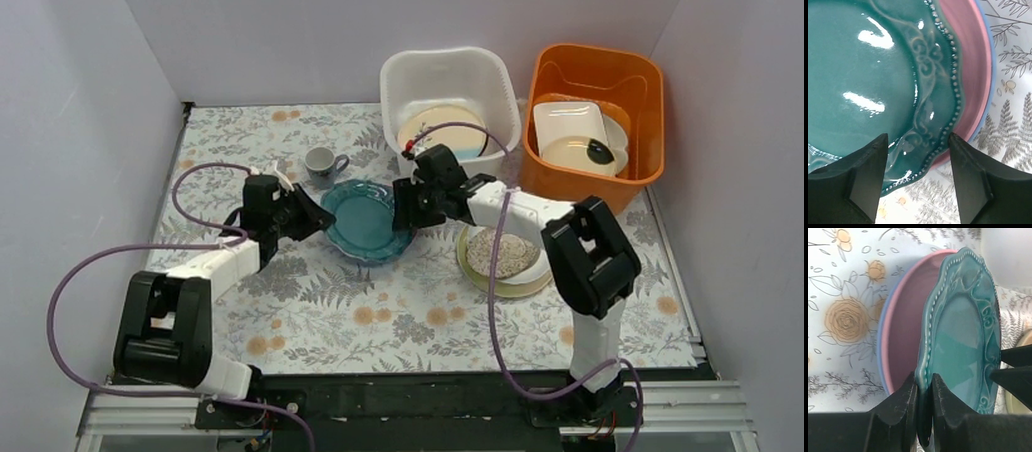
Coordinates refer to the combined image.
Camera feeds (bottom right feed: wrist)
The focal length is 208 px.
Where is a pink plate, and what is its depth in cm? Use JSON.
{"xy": [901, 334], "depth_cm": 19.7}
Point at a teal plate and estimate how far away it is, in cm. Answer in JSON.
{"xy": [960, 345], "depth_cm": 22.0}
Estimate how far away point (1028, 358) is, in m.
0.27
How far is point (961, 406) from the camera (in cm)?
8.6
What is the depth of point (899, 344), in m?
0.20
